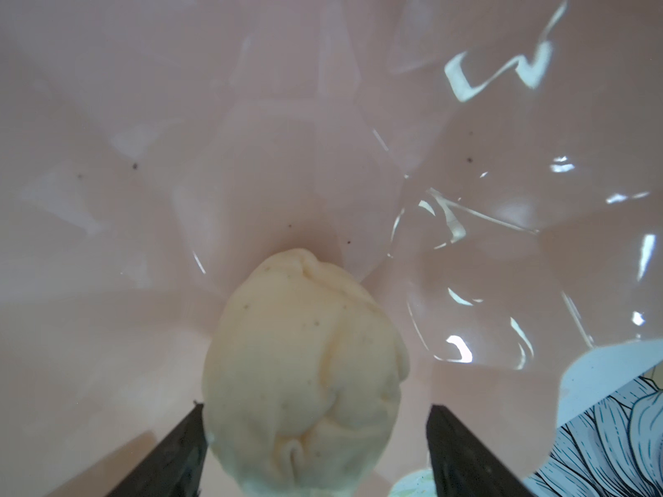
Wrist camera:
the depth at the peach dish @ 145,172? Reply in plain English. In camera coordinates, the peach dish @ 145,172 has a depth of 0.074 meters.
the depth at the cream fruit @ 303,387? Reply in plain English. In camera coordinates, the cream fruit @ 303,387 has a depth of 0.069 meters.
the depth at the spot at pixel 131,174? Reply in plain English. In camera coordinates, the spot at pixel 131,174 has a depth of 0.074 meters.
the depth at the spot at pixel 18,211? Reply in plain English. In camera coordinates, the spot at pixel 18,211 has a depth of 0.070 meters.
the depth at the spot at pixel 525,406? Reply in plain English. In camera coordinates, the spot at pixel 525,406 has a depth of 0.126 meters.
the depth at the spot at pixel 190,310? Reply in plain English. In camera coordinates, the spot at pixel 190,310 has a depth of 0.106 meters.
